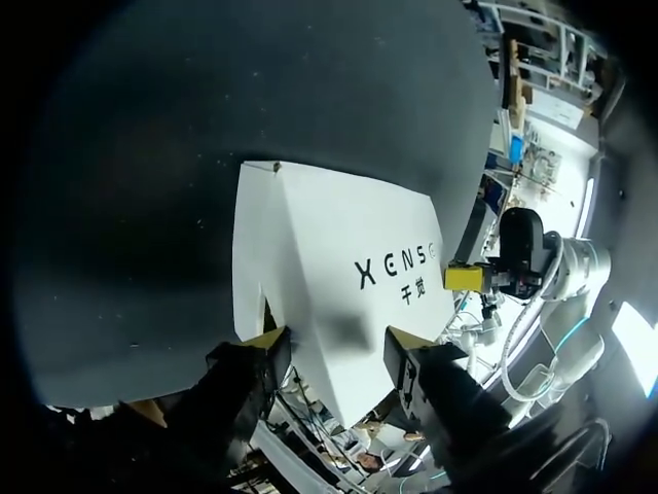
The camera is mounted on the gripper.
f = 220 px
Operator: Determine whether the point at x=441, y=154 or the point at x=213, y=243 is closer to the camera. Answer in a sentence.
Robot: Looking at the point at x=441, y=154 and the point at x=213, y=243, what sits nearer the lens is the point at x=213, y=243.
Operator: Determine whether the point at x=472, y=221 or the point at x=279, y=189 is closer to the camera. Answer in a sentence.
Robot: Looking at the point at x=472, y=221 and the point at x=279, y=189, what sits nearer the lens is the point at x=279, y=189.
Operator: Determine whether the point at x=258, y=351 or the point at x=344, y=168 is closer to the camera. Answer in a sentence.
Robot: Looking at the point at x=258, y=351 and the point at x=344, y=168, what sits nearer the lens is the point at x=258, y=351.
